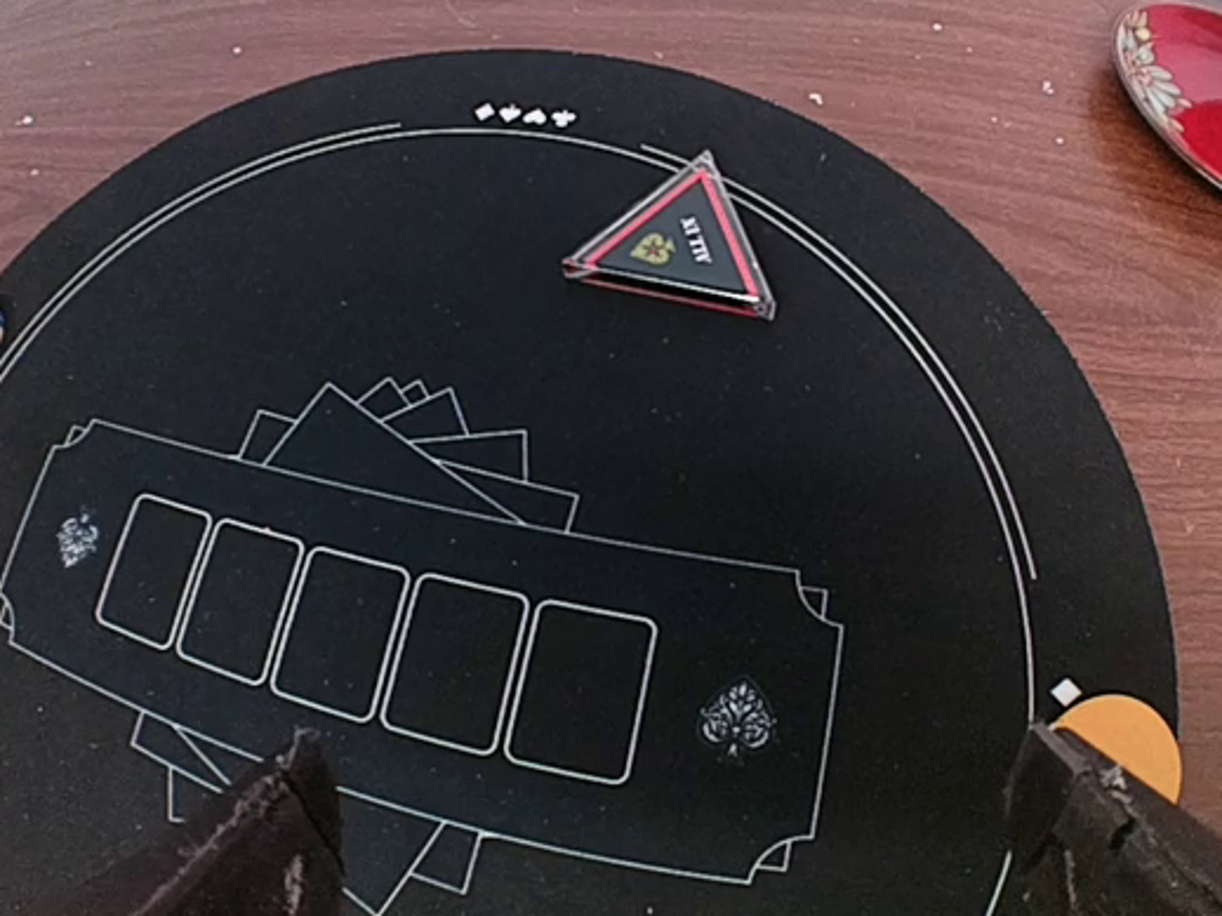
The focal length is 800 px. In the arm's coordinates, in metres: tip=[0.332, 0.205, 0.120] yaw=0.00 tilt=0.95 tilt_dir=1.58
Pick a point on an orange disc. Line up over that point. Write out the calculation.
Orange disc: pixel (1119, 726)
Where the gripper would land: (686, 795)
Gap right in the image ≈ 0.123 m
Gap up in the image ≈ 0.006 m
Image right, in the arm's axes = (cos(yaw), sin(yaw)) = (cos(0.00), sin(0.00)) = (1.000, 0.000)
Image up, in the arm's axes = (-sin(yaw), cos(yaw)) = (0.000, 1.000)
Move = gap right × image right + gap up × image up = 0.123 × (1.000, 0.000) + 0.006 × (0.000, 1.000) = (0.123, 0.006) m
Target = tip + move = (0.332, 0.205) + (0.123, 0.006) = (0.455, 0.211) m
Length of the move = √(0.123² + 0.006²) = 0.123 m
Lined up before the move (within 0.02 m)? 0.123 ≥ 0.02, so no
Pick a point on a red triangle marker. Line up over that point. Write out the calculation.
Red triangle marker: pixel (681, 248)
Where the gripper would land: (686, 795)
Gap right in the image ≈ 0.001 m
Gap up in the image ≈ 0.166 m
Image right, in the arm's axes = (cos(yaw), sin(yaw)) = (cos(0.00), sin(0.00)) = (1.000, 0.000)
Image up, in the arm's axes = (-sin(yaw), cos(yaw)) = (0.000, 1.000)
Move = gap right × image right + gap up × image up = 0.001 × (1.000, 0.000) + 0.166 × (0.000, 1.000) = (0.001, 0.166) m
Target = tip + move = (0.332, 0.205) + (0.001, 0.166) = (0.333, 0.371) m
Length of the move = √(0.001² + 0.166²) = 0.166 m
Lined up before the move (within 0.02 m)? 0.166 ≥ 0.02, so no
